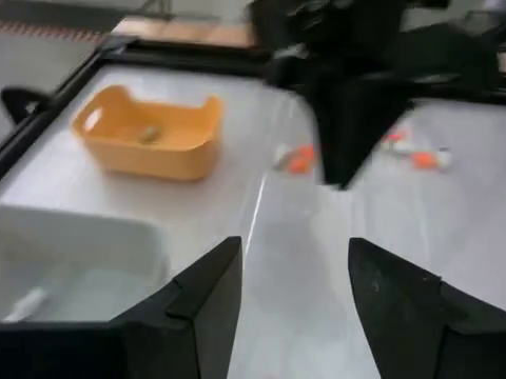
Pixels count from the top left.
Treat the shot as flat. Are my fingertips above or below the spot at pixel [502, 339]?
above
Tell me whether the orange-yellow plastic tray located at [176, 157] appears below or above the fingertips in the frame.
above
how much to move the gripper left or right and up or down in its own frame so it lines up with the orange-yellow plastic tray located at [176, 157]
left 4.0 inches / down 1.2 inches
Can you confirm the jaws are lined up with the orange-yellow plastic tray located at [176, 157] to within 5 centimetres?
no
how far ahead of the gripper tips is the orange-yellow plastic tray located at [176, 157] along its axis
roughly 9.6 inches
